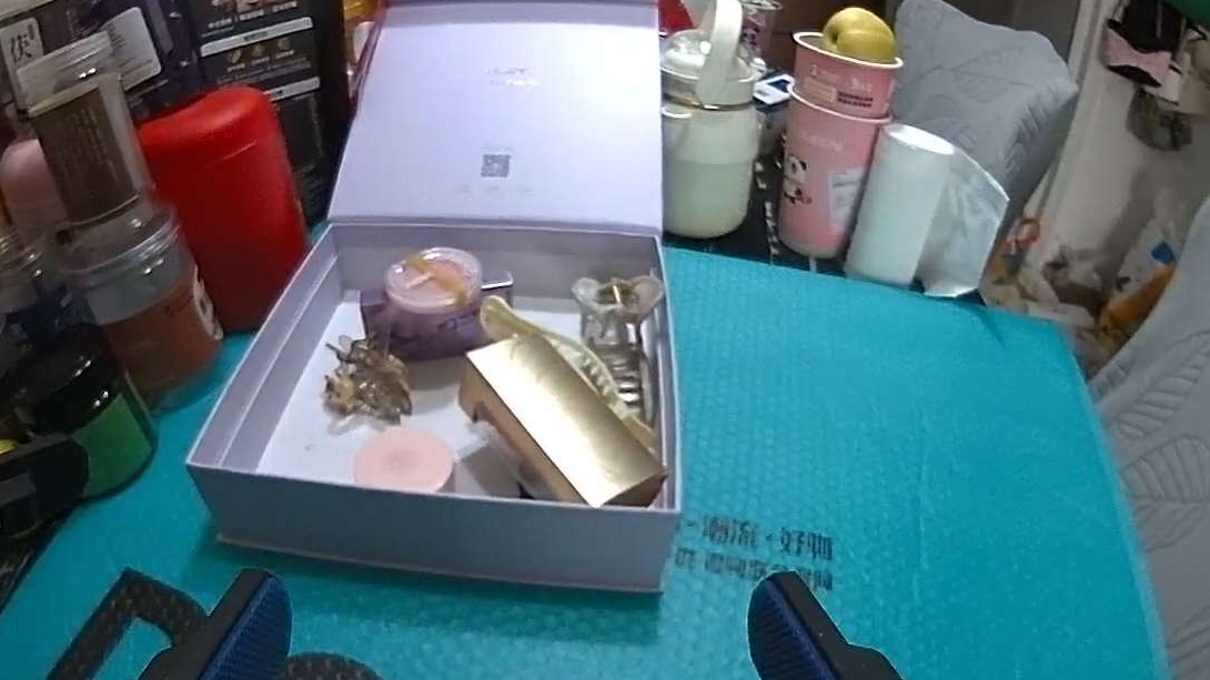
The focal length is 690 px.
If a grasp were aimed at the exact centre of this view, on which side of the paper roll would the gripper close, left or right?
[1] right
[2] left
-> 2
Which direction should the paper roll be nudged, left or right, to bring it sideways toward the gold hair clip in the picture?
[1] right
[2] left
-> 2
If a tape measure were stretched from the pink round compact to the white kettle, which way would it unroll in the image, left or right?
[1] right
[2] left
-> 1
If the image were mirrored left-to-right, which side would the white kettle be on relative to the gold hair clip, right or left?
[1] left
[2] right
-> 1
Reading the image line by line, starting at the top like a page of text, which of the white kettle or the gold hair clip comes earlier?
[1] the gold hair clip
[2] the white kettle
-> 2
